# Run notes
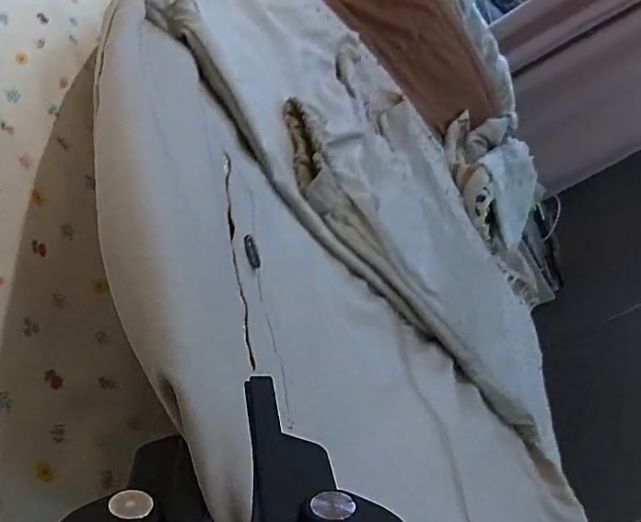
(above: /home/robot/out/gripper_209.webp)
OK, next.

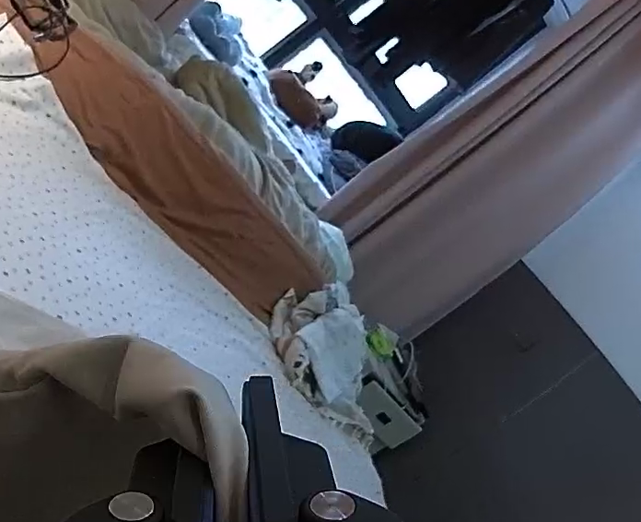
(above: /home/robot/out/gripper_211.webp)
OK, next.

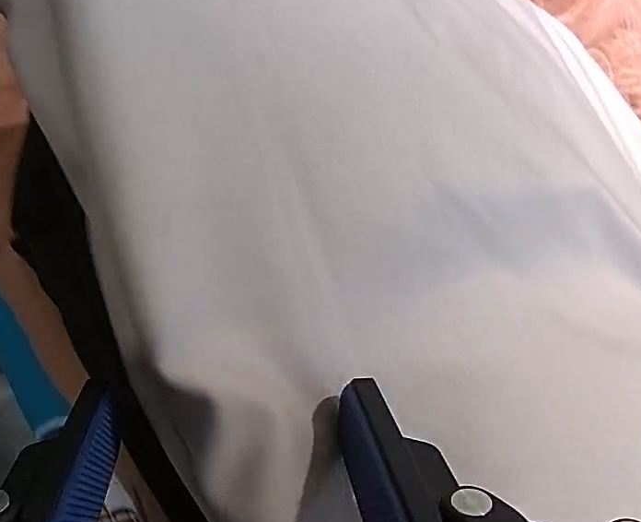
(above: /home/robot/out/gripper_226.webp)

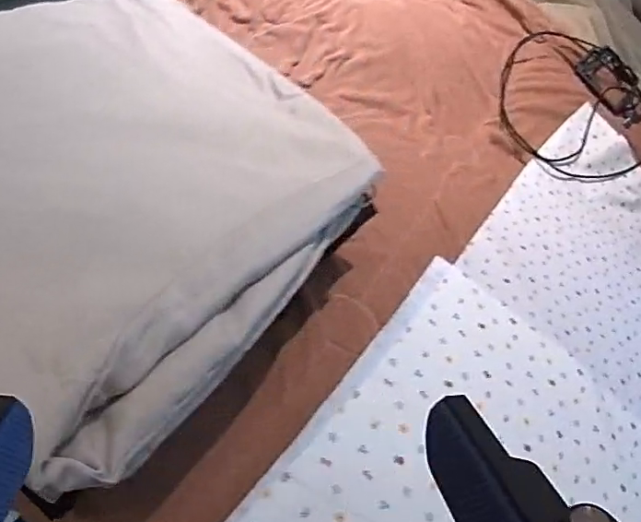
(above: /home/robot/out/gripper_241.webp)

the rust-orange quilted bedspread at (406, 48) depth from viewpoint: 29 in
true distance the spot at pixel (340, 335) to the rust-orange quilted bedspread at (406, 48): 19 in
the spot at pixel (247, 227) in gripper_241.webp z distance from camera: 11 in
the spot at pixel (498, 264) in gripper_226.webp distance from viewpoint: 6 in
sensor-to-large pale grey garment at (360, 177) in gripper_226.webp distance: 5 in
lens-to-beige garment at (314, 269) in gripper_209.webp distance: 15 in
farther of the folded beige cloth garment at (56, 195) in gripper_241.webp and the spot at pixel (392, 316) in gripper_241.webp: the spot at pixel (392, 316) in gripper_241.webp
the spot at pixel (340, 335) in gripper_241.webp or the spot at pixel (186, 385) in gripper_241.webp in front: the spot at pixel (186, 385) in gripper_241.webp
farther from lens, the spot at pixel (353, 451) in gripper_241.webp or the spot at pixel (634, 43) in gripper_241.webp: the spot at pixel (634, 43) in gripper_241.webp
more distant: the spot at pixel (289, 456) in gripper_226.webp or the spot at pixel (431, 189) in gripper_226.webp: the spot at pixel (431, 189) in gripper_226.webp
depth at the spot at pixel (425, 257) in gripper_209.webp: 23 in
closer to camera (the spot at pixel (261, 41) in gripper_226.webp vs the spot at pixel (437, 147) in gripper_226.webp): the spot at pixel (261, 41) in gripper_226.webp
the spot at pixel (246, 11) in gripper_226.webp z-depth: 6 in
